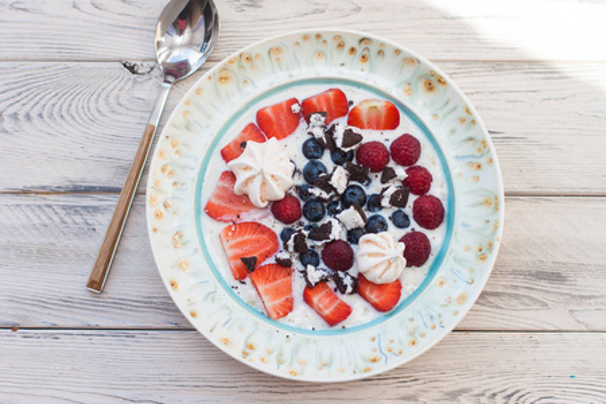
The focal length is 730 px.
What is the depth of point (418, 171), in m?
0.47
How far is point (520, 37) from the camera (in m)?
0.50
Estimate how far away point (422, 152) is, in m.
0.48
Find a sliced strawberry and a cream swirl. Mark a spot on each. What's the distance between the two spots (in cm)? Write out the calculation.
Sliced strawberry: pixel (229, 202), depth ≈ 47.3 cm
Cream swirl: pixel (263, 173), depth ≈ 45.6 cm
Gap in the image plane ≈ 2.9 cm
Depth gap = 47.3 - 45.6 = 1.7 cm
Straight-line distance = √(gap in the image plane² + depth gap²) = √(2.9² + 1.7²) = 3.4 cm
